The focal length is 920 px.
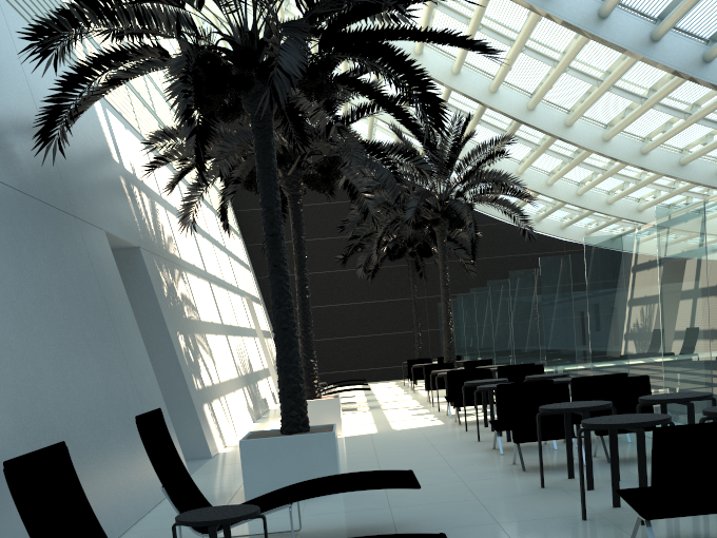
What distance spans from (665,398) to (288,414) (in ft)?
12.9

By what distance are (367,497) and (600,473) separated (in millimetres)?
2401

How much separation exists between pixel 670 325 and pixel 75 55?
9472mm

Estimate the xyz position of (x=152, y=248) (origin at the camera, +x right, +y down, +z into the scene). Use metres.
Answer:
(-3.25, -0.29, 14.96)

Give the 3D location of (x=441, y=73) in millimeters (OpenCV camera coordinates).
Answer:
(1920, -4390, 22464)

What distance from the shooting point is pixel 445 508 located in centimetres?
794

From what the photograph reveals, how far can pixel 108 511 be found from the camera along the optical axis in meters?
7.94

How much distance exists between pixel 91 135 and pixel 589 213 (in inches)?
808

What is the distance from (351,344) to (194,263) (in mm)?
15888

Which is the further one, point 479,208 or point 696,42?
point 479,208

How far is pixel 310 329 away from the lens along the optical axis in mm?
15804

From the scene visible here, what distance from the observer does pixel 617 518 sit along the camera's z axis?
6.90 m

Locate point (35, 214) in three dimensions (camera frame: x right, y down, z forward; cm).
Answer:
(-309, -49, 918)

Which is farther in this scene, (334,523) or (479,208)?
(479,208)

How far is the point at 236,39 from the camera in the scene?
1031 cm

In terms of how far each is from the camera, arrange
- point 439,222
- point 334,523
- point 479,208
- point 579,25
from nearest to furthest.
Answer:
point 334,523, point 579,25, point 439,222, point 479,208

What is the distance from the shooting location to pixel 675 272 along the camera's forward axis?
953 centimetres

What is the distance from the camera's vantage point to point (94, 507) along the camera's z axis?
7.62 meters

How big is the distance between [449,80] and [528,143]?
4079mm

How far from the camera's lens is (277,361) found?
10.00 meters

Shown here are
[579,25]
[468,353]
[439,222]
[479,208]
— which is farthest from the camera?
[479,208]

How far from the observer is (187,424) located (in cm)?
1372

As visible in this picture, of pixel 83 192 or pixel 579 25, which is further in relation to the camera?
pixel 579 25
